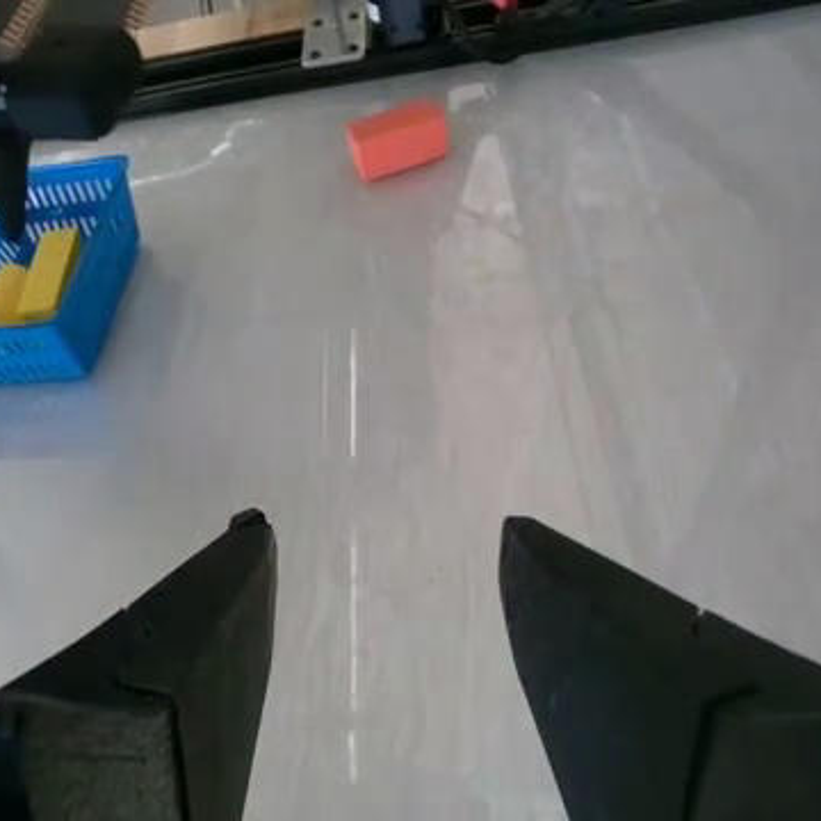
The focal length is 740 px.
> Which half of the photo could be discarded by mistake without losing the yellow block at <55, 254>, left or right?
right
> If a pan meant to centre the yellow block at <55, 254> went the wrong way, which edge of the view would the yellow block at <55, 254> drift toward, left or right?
left
